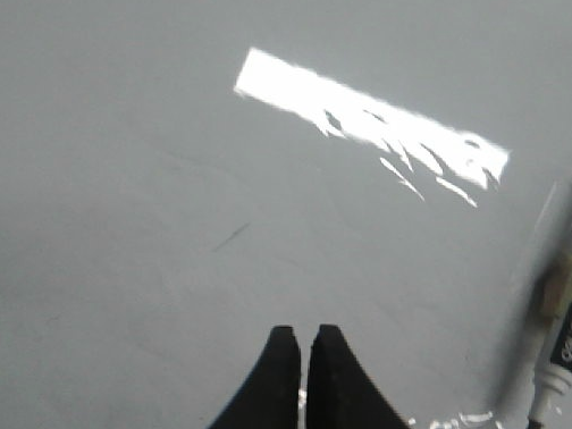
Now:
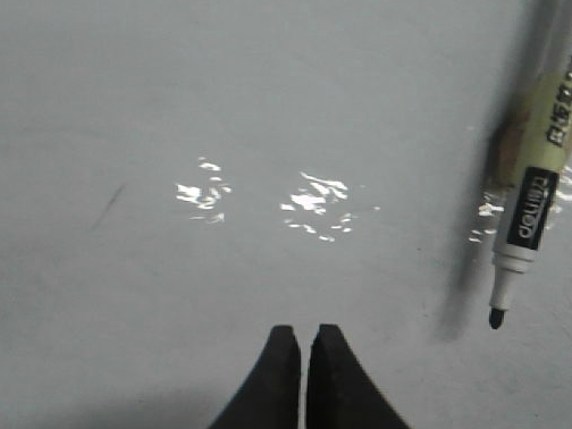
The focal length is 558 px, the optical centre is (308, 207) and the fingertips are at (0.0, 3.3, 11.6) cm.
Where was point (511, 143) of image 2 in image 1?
[556, 284]
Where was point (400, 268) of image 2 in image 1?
[448, 370]
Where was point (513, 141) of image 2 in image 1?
[558, 282]
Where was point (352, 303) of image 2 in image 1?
[402, 388]
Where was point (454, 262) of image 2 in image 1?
[494, 380]
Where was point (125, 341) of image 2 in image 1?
[208, 355]
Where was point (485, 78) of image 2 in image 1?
[537, 232]
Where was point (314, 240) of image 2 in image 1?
[382, 318]
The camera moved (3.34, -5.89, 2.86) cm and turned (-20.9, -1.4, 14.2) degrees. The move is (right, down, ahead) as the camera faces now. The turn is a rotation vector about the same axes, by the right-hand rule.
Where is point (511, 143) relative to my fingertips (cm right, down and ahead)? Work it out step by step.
In image 1: (556, 284)
Lens distortion: small
Without the rotation = (556, 284) rotated by (20.9, 1.4, -14.2) degrees = (568, 10)
Disparity in y = 10 - 143 = -133 px
Pixels from centre = 10 - 207 = -197 px
Depth = (focal length × move down - pixels from centre × move ahead) / disparity = (558 × (-5.89) - (-197) × 2.86) / (-133) = (-3286.62 - (-563.42)) / (-133) = -2723.2 / (-133) = 20.5 cm
Right of the camera = (x - centre x) × depth / focal length = (511 - 308) × 20.5 / 558 = 7.5 cm
Down from the camera = (y - centre y) × depth / focal length = (143 - 207) × 20.5 / 558 = -2.4 cm
Offset = (right, down, depth) - fingertips = (7.5, -2.4, 20.5) - (0.0, 3.3, 11.6) = (7.5, -5.7, 8.9) cm
Is that point where the fingertips would close? no
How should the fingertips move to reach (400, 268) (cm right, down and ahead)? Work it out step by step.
In image 1: (448, 370)
Lens distortion: small
Without the rotation = (448, 370) rotated by (20.9, 1.4, -14.2) degrees = (469, 124)
Disparity in y = 124 - 268 = -144 px
Pixels from centre = 124 - 207 = -83 px
Depth = (focal length × move down - pixels from centre × move ahead) / disparity = (558 × (-5.89) - (-83) × 2.86) / (-144) = (-3286.62 - (-237.38)) / (-144) = -3049.24 / (-144) = 21.2 cm
Right of the camera = (x - centre x) × depth / focal length = (400 - 308) × 21.2 / 558 = 3.5 cm
Down from the camera = (y - centre y) × depth / focal length = (268 - 207) × 21.2 / 558 = 2.3 cm
Offset = (right, down, depth) - fingertips = (3.5, 2.3, 21.2) - (0.0, 3.3, 11.6) = (3.5, -1.0, 9.6) cm
Is that point where the fingertips would close? no
